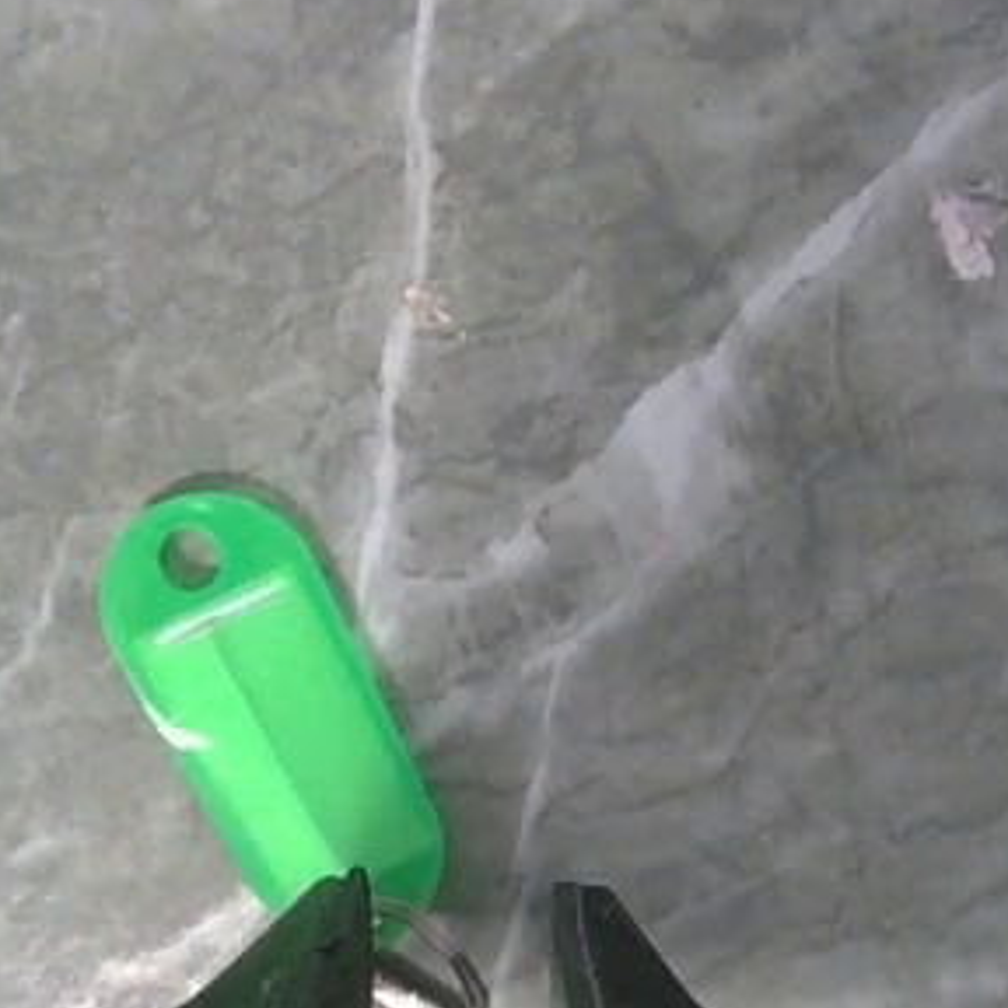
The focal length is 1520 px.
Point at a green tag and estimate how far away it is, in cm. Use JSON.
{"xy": [229, 638], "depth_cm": 14.8}
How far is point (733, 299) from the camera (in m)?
0.138
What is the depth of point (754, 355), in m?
0.139
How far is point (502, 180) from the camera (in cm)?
13.7
